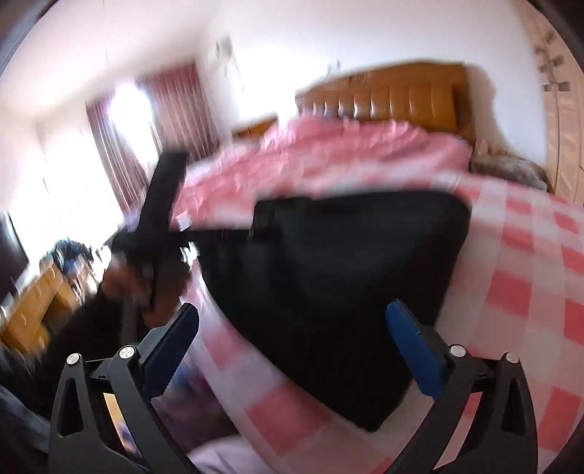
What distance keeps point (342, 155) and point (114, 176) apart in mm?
4036

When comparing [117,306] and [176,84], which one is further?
[176,84]

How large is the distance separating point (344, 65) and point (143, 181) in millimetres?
3730

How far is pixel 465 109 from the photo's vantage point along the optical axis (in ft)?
3.285

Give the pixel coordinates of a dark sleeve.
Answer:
(73, 328)

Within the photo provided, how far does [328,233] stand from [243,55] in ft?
11.640

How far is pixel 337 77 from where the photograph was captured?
65.32 inches

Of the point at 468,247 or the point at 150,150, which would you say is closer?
the point at 468,247

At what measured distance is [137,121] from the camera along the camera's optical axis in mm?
2971

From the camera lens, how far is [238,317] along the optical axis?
20.6cm

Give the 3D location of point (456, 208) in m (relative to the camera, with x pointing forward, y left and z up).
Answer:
(0.211, -0.188, 0.038)

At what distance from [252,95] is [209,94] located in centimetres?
159.8

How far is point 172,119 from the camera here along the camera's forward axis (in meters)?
3.388

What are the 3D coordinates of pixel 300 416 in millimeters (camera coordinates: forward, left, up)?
(138, -5, -137)

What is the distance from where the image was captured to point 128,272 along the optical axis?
0.564 feet

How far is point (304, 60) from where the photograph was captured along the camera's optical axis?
72.05 inches

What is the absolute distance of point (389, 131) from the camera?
124.1cm

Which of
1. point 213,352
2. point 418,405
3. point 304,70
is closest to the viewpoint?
point 418,405
